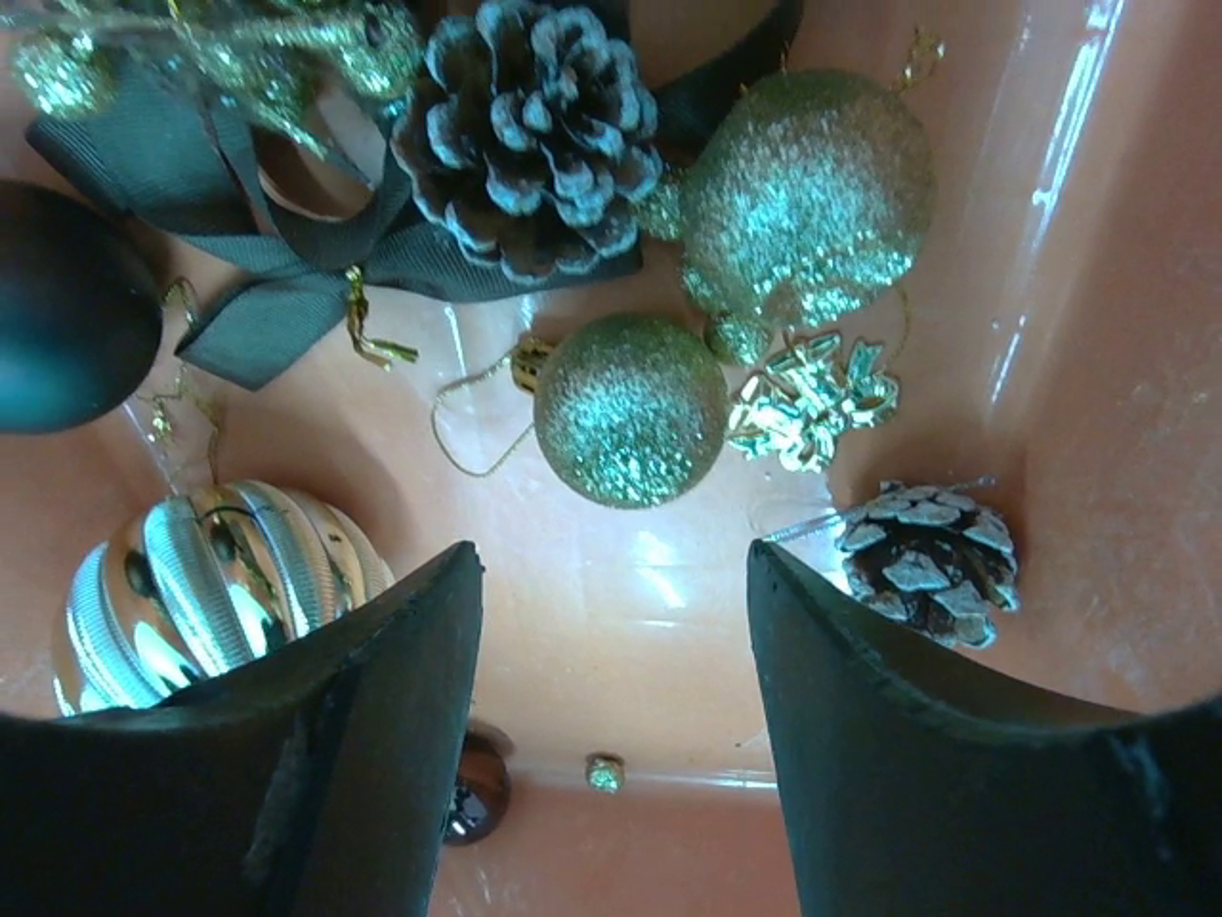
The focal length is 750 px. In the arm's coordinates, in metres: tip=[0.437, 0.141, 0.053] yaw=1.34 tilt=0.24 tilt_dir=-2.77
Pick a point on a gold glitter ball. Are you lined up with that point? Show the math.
Gold glitter ball: pixel (631, 400)
Spot straight below the gripper: (632, 448)
Error right in the image ≈ 0.003 m
Error up in the image ≈ 0.031 m
Image right, in the arm's axes = (cos(yaw), sin(yaw)) = (cos(1.34), sin(1.34)) = (0.229, 0.973)
Image up, in the arm's axes = (-sin(yaw), cos(yaw)) = (-0.973, 0.229)
Move = error right × image right + error up × image up = 0.003 × (0.229, 0.973) + 0.031 × (-0.973, 0.229) = (-0.029, 0.010) m
Goal = tip + move = (0.437, 0.141) + (-0.029, 0.010) = (0.408, 0.151) m
Length of the move = √((-0.029)² + 0.010²) = 0.031 m
Lined up (within 0.02 m)? 0.031 ≥ 0.02, so no
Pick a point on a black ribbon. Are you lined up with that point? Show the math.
Black ribbon: pixel (142, 161)
Spot straight below the gripper: (632, 448)
Error right in the image ≈ -0.084 m
Error up in the image ≈ 0.070 m
Image right, in the arm's axes = (cos(yaw), sin(yaw)) = (cos(1.34), sin(1.34)) = (0.229, 0.973)
Image up, in the arm's axes = (-sin(yaw), cos(yaw)) = (-0.973, 0.229)
Move = error right × image right + error up × image up = -0.084 × (0.229, 0.973) + 0.070 × (-0.973, 0.229) = (-0.087, -0.066) m
Goal = tip + move = (0.437, 0.141) + (-0.087, -0.066) = (0.350, 0.075) m
Length of the move = √((-0.087)² + (-0.066)²) = 0.109 m
Lined up (within 0.02 m)? 0.109 ≥ 0.02, so no
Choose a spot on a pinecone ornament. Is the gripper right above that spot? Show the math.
Pinecone ornament: pixel (527, 125)
Spot straight below the gripper: (632, 448)
Error right in the image ≈ -0.009 m
Error up in the image ≈ 0.082 m
Image right, in the arm's axes = (cos(yaw), sin(yaw)) = (cos(1.34), sin(1.34)) = (0.229, 0.973)
Image up, in the arm's axes = (-sin(yaw), cos(yaw)) = (-0.973, 0.229)
Move = error right × image right + error up × image up = -0.009 × (0.229, 0.973) + 0.082 × (-0.973, 0.229) = (-0.082, 0.010) m
Goal = tip + move = (0.437, 0.141) + (-0.082, 0.010) = (0.355, 0.151) m
Length of the move = √((-0.082)² + 0.010²) = 0.083 m
Lined up (within 0.02 m)? 0.083 ≥ 0.02, so no
